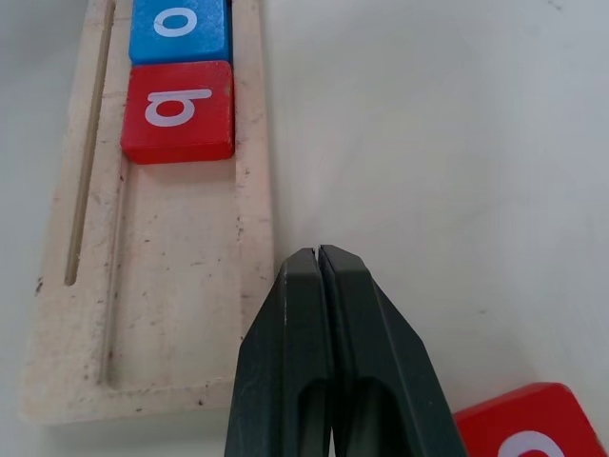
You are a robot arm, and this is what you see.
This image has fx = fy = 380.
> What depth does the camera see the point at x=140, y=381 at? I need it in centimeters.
about 9.2 cm
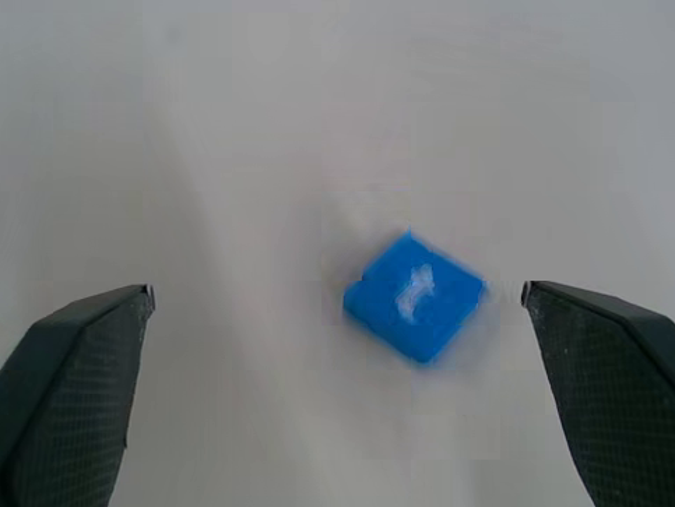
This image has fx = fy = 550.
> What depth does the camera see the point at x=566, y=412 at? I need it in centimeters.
about 9.0 cm
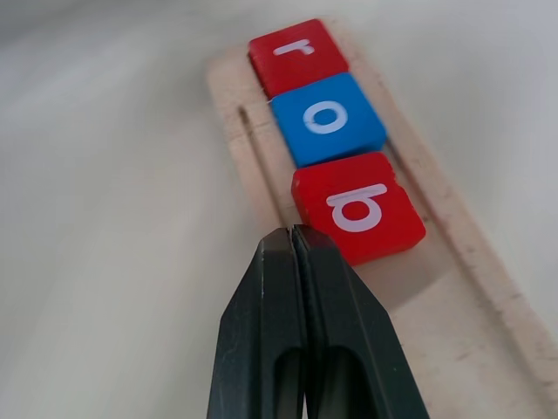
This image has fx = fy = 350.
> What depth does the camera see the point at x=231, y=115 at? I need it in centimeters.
about 13.1 cm
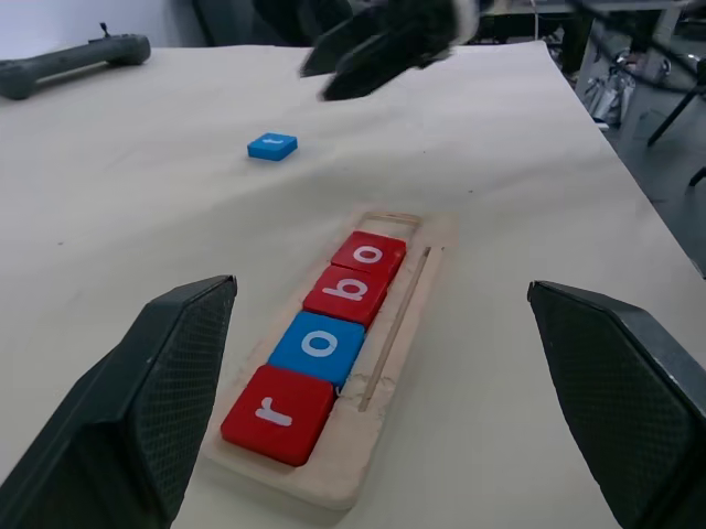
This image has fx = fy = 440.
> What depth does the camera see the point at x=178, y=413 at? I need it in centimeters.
about 7.1 cm
